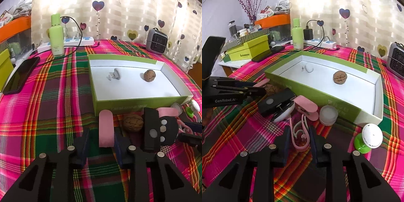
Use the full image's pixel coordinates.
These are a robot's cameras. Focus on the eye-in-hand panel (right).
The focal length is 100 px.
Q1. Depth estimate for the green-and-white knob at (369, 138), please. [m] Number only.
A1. 0.085

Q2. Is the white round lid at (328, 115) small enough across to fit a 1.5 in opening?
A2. Yep

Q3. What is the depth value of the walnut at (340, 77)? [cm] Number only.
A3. 18.2

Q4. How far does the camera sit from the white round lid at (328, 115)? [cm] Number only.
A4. 13.0

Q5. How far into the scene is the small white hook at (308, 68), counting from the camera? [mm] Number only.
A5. 252

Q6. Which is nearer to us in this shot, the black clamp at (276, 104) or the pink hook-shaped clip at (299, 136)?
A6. pink hook-shaped clip

